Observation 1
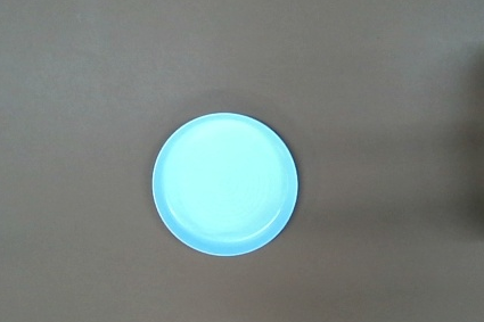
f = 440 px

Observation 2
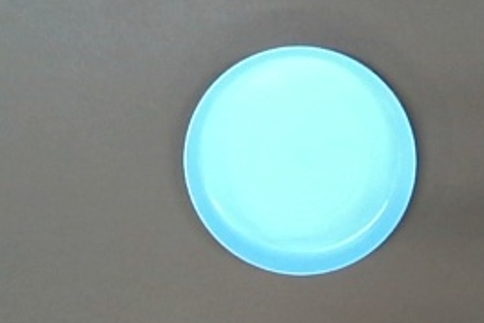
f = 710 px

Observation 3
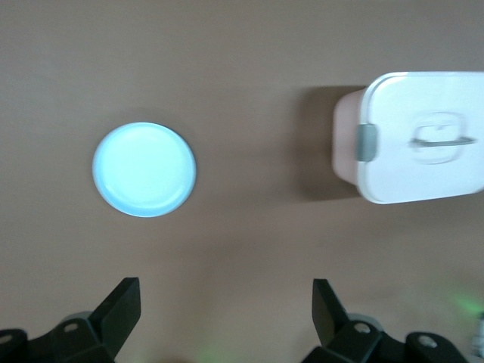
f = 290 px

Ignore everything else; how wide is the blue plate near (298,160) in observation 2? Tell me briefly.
It measures about 18.8 cm.
